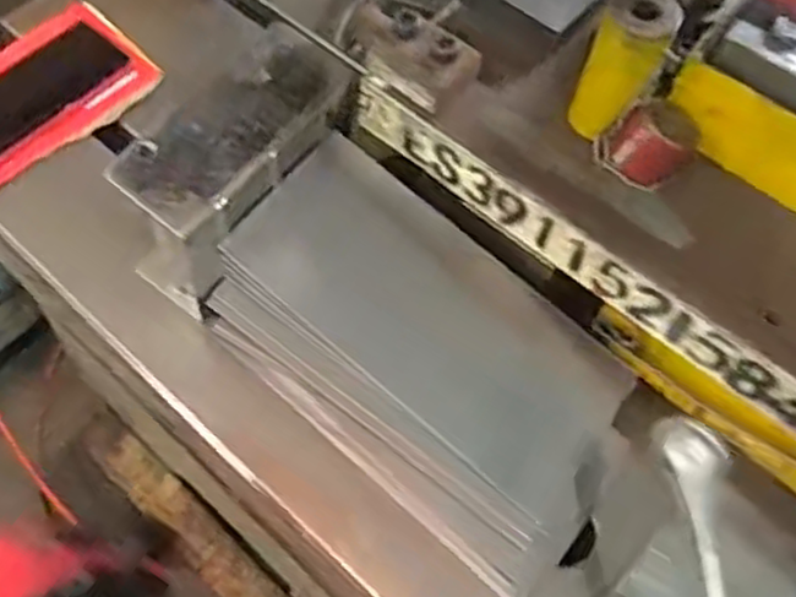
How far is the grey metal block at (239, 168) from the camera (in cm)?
59.3
